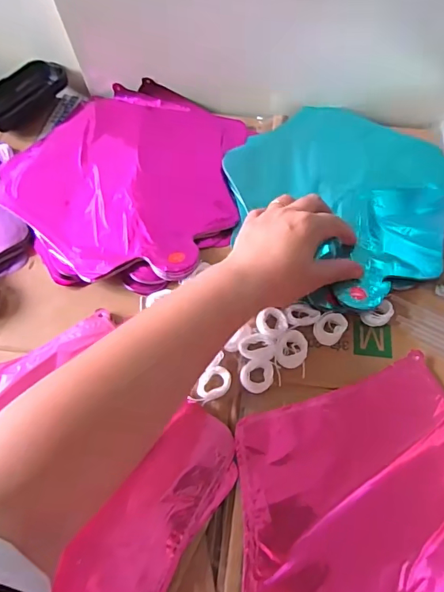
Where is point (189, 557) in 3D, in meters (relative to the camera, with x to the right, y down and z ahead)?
(-0.022, 0.188, 0.318)

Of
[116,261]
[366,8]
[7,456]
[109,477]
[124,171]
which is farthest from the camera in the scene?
[366,8]

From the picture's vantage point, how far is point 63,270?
436 mm

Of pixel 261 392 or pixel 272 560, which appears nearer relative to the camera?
pixel 272 560

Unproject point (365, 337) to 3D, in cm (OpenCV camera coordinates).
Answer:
(12.9, 3.8, 38.2)

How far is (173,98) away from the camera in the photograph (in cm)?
55.2

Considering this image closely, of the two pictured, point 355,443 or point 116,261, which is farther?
point 116,261

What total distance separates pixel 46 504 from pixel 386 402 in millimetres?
251

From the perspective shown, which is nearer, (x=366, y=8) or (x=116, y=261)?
(x=116, y=261)

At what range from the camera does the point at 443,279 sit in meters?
0.393

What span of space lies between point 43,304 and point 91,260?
5.9cm

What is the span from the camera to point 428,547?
0.302 m

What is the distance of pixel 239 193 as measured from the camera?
46.2cm

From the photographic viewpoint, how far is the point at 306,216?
351 millimetres

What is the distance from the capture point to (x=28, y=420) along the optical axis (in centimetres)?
23.0

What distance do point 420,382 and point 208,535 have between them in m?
0.203

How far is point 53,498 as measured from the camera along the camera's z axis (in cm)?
22.5

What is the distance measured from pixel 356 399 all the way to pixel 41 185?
1.240ft

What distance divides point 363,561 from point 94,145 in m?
0.470

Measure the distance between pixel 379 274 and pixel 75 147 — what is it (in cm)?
35.2

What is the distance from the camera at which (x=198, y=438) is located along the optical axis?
1.141 feet

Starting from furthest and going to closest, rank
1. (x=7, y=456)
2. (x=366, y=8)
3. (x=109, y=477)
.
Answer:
(x=366, y=8) > (x=109, y=477) > (x=7, y=456)

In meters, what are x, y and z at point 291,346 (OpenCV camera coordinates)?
(0.062, 0.044, 0.375)
